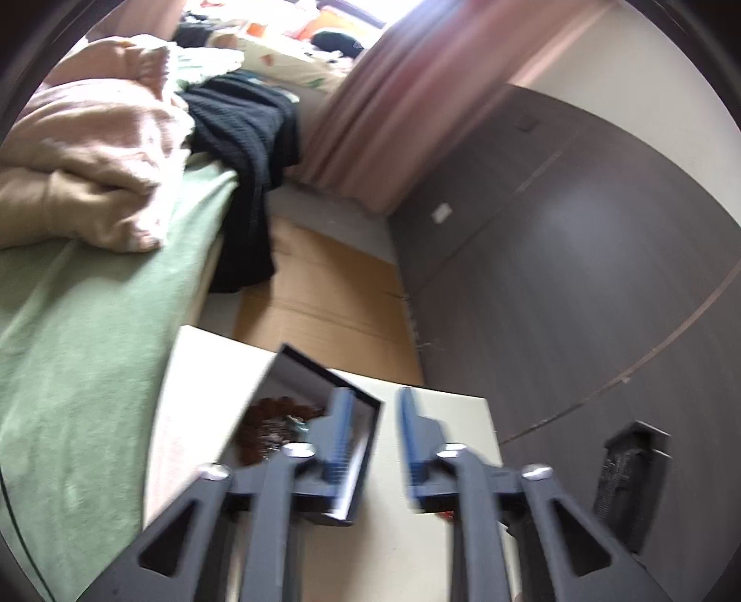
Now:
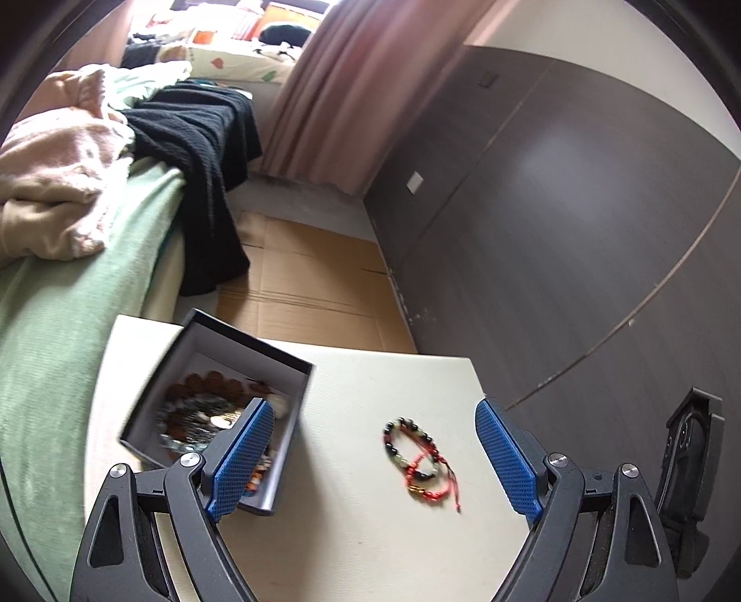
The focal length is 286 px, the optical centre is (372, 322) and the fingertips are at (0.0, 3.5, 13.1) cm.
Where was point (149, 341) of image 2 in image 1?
[217, 356]
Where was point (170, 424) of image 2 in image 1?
[244, 443]
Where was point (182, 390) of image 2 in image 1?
[259, 412]
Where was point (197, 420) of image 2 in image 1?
[270, 439]
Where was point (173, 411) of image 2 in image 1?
[250, 431]
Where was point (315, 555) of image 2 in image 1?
[359, 559]
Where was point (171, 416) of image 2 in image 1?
[247, 436]
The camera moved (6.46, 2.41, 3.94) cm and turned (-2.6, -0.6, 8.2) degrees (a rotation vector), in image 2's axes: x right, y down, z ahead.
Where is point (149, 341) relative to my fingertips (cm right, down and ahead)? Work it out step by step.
In image 1: (217, 356)
Lens distortion: too large to triangulate
Estimated depth ≈ 19.7 cm
Right of the camera ≈ -19.9 cm
Down from the camera ≈ 1.8 cm
From the fingertips = (right, down, depth) - fingertips = (-19.9, 1.8, 19.7) - (0.0, 3.5, 13.1) = (-19.9, -1.7, 6.6) cm
Is that point where the fingertips would close? no
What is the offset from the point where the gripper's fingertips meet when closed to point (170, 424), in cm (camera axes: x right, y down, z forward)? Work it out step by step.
In image 1: (244, 443)
Lens distortion: too large to triangulate
Estimated depth ≈ 15.3 cm
Right of the camera ≈ -14.1 cm
Down from the camera ≈ 7.1 cm
From the fingertips = (right, down, depth) - fingertips = (-14.1, 7.1, 15.3) - (0.0, 3.5, 13.1) = (-14.1, 3.6, 2.2) cm
Is that point where the fingertips would close? no
